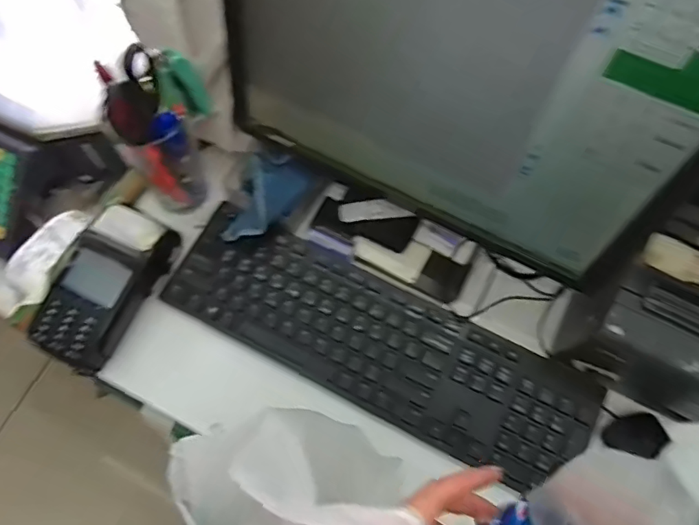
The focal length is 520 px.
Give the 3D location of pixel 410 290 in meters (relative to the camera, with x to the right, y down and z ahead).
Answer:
(0.064, 0.030, 0.543)

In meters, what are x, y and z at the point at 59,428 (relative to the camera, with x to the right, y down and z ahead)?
(-0.736, 0.421, 1.310)

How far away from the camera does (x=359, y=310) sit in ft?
1.704

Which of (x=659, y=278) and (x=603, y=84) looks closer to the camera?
(x=603, y=84)

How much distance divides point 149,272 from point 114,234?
49 mm

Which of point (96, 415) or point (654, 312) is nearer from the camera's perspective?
point (654, 312)

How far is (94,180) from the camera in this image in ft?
2.332

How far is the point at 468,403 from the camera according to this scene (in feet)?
1.618

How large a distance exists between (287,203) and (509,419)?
0.978ft

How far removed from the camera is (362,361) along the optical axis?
0.503 meters

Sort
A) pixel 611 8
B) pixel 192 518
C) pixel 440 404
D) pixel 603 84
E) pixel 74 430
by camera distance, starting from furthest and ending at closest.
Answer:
pixel 74 430, pixel 440 404, pixel 192 518, pixel 603 84, pixel 611 8

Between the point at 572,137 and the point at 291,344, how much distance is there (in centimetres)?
30.8

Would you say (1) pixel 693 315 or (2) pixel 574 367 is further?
(2) pixel 574 367

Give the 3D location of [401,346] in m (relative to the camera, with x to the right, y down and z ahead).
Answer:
(0.051, 0.082, 0.506)

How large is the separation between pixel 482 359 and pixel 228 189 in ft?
1.047

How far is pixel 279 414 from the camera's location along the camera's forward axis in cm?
38.1

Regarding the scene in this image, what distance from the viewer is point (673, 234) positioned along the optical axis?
0.419 m

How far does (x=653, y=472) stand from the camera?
0.806 ft

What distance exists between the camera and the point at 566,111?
1.114 feet

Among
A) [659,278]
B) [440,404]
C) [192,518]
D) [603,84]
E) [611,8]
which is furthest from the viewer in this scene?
[440,404]

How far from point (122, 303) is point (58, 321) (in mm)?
61

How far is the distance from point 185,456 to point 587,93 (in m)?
0.385

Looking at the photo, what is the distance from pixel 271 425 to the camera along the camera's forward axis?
371 millimetres
